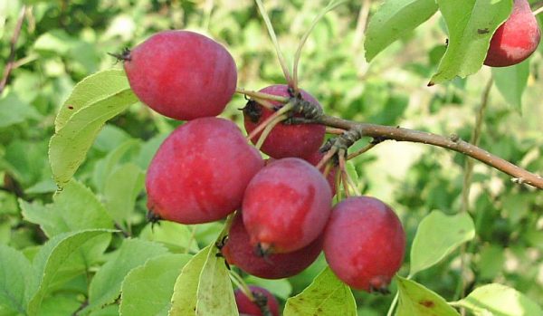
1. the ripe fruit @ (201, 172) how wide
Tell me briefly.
That'd be about 0.029 metres.
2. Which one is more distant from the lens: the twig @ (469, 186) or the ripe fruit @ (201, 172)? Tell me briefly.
Probably the twig.
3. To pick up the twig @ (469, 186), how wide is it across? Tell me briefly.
The twig @ (469, 186): about 0.004 metres.
